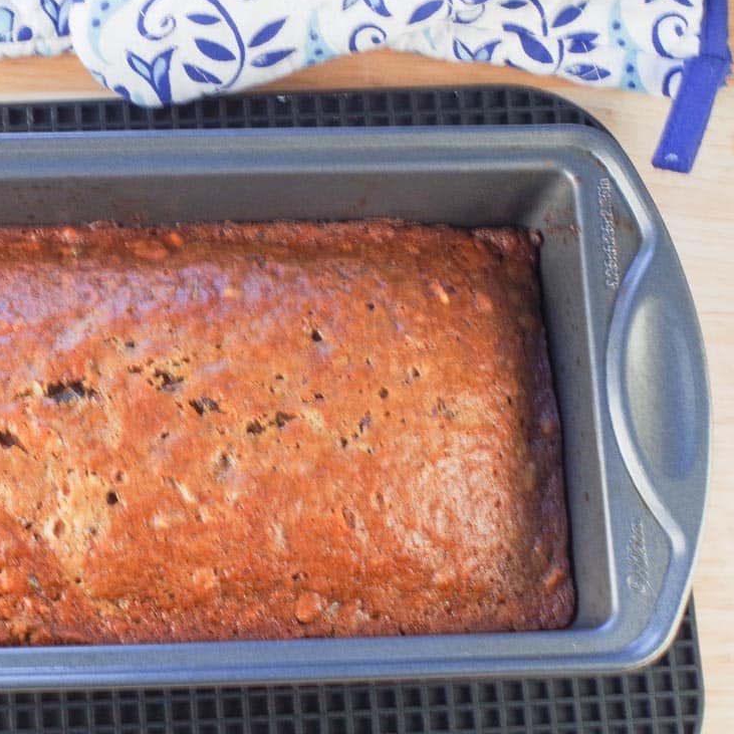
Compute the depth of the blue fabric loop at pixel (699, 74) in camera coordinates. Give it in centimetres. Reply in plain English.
The depth is 52.0 centimeters.

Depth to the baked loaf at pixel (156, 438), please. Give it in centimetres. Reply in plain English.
It's 47.7 centimeters away.

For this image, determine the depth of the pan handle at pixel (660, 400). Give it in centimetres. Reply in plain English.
Close to 46.1 centimeters.

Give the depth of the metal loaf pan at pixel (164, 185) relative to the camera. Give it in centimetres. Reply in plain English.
47.9 centimeters from the camera.

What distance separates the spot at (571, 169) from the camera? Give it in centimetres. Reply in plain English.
Somewhere near 47.3 centimeters.

